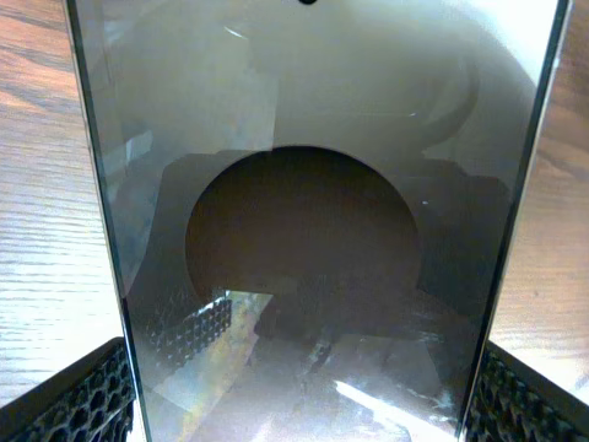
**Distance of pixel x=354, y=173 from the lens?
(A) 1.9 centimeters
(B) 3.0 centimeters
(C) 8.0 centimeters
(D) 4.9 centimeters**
C

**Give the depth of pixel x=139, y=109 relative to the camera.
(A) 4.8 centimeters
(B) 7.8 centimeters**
B

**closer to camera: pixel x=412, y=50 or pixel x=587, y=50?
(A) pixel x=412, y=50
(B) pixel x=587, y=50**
A

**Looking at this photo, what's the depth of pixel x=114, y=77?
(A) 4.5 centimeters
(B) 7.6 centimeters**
B

